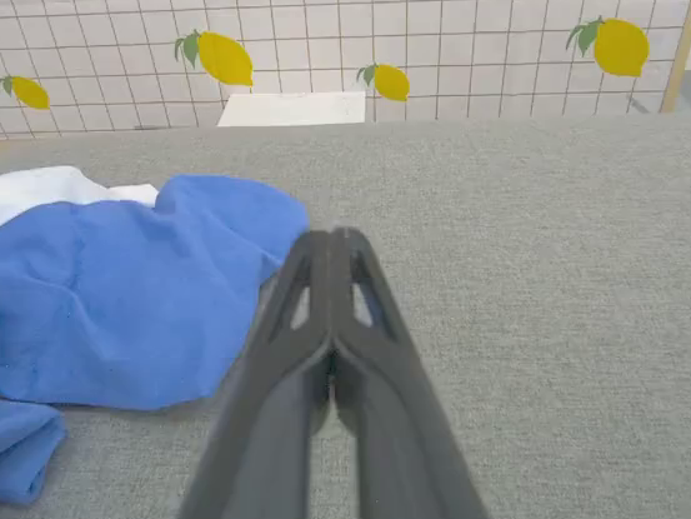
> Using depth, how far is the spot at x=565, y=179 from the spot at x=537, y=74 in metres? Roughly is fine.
0.62 m.
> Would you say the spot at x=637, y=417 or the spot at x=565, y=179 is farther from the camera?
The spot at x=565, y=179.
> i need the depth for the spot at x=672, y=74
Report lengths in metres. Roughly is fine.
0.92 m.
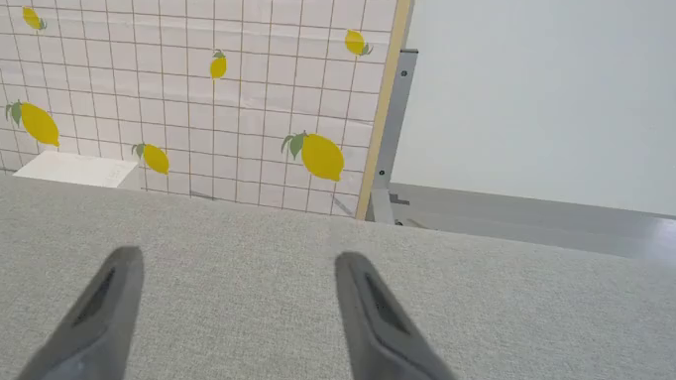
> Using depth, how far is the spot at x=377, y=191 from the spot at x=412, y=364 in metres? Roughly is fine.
1.07 m.
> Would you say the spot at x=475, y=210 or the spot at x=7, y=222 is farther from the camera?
The spot at x=475, y=210.
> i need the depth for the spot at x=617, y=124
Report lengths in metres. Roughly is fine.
1.12 m.
